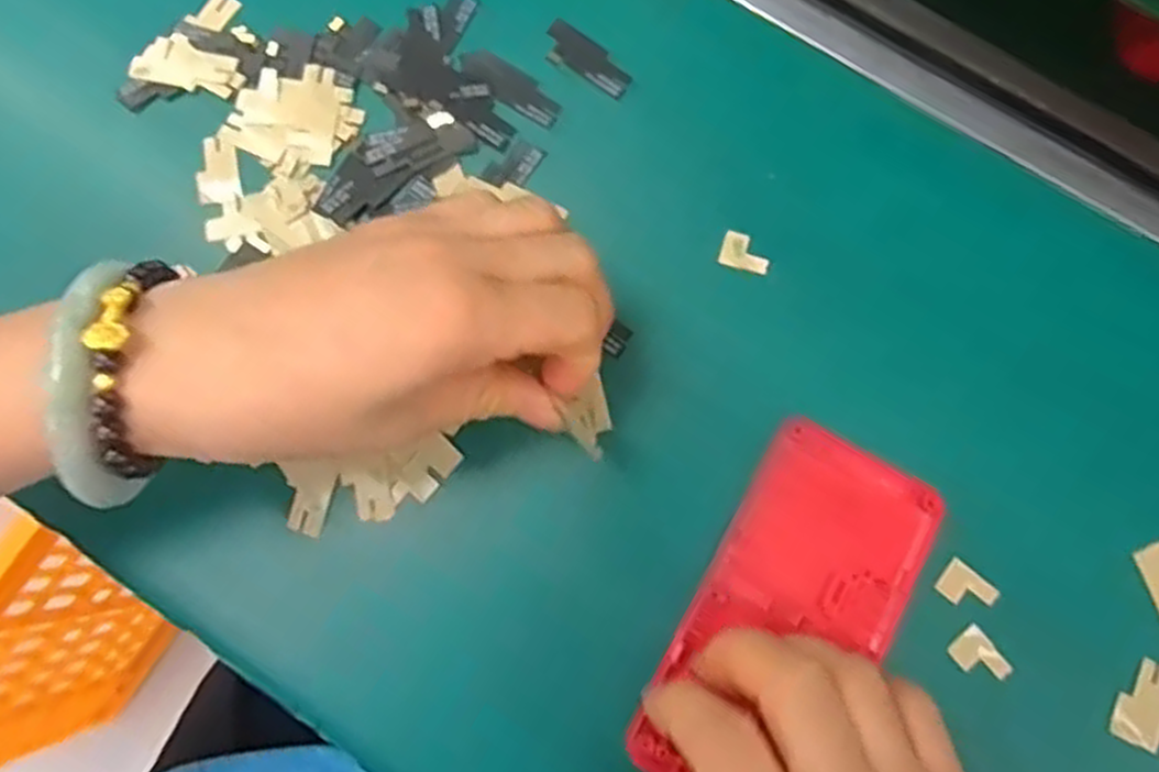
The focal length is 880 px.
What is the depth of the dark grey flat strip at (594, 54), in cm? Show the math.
Edge pixels: (547, 30), (630, 85)
Actual size: about 4.0 cm
Size in the image = sqrt((630 - 547)^2 + (85 - 30)^2) = 100 px
Depth = focal length * actual size / size in the image = 880 * 4.0 / 100 = 35.2 cm
